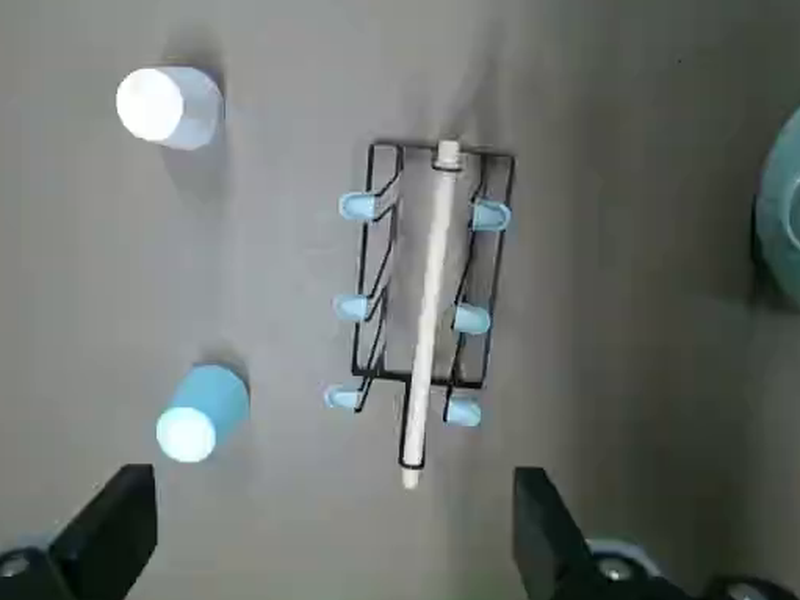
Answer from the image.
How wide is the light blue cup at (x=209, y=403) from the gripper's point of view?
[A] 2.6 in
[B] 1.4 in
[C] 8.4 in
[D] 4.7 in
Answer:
A
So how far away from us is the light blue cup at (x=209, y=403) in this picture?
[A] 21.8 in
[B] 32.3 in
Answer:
A
